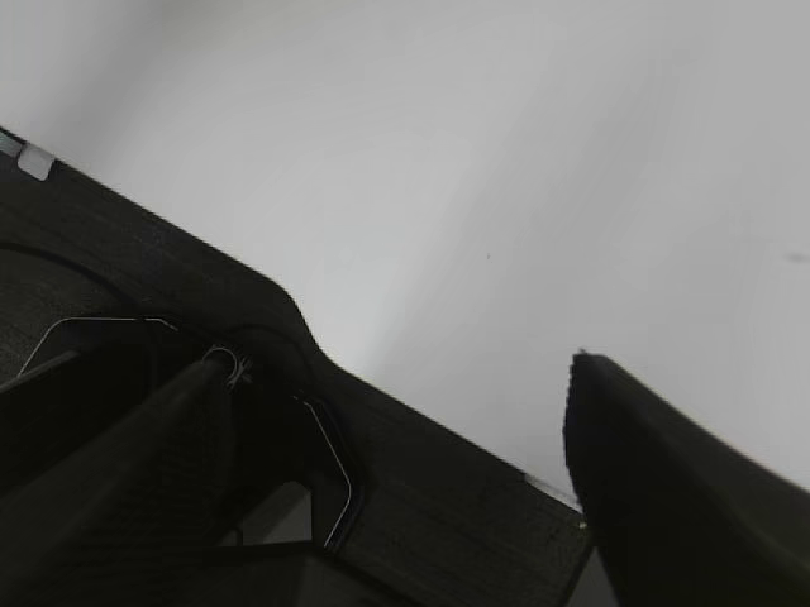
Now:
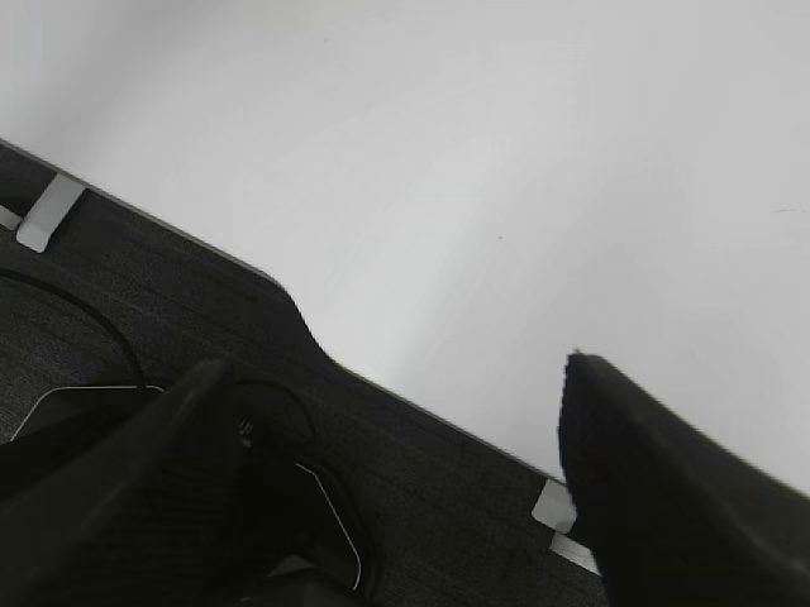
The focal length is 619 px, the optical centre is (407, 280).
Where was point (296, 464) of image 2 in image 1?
[293, 396]
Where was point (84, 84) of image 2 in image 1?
[96, 99]
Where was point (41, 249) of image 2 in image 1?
[43, 177]
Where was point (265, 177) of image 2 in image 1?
[272, 210]
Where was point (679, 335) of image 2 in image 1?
hidden
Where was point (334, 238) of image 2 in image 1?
[335, 271]
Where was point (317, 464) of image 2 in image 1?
[312, 396]
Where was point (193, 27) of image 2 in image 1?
[201, 44]
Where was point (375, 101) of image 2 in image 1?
[376, 140]
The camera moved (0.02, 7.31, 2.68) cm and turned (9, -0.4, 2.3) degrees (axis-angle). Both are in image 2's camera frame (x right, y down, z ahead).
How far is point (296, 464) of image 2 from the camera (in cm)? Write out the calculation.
Match in image 1: (293, 396)
Lens distortion: small
Without the rotation = (293, 396) rotated by (-9, 0.4, -2.3) degrees = (300, 505)
Disparity in y = 505 − 464 = 41 px
Pixels from centre = 505 − 280 = 225 px
Depth = (focal length × move down − pixels from centre × move ahead) ÷ disparity = (619 × 7.31 − 225 × 2.68) ÷ 41 = (4524.89 − 603) ÷ 41 = 3921.89 ÷ 41 = 95.7 cm
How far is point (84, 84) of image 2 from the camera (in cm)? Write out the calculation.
Match in image 1: (96, 99)
Lens distortion: small
Without the rotation = (96, 99) rotated by (-9, 0.4, -2.3) degrees = (106, 213)
Disparity in y = 213 − 84 = 129 px
Pixels from centre = 213 − 280 = -67 px
Depth = (focal length × move down − pixels from centre × move ahead) ÷ disparity = (619 × 7.31 − (-67) × 2.68) ÷ 129 = (4524.89 − (-179.56)) ÷ 129 = 4704.45 ÷ 129 = 36.5 cm
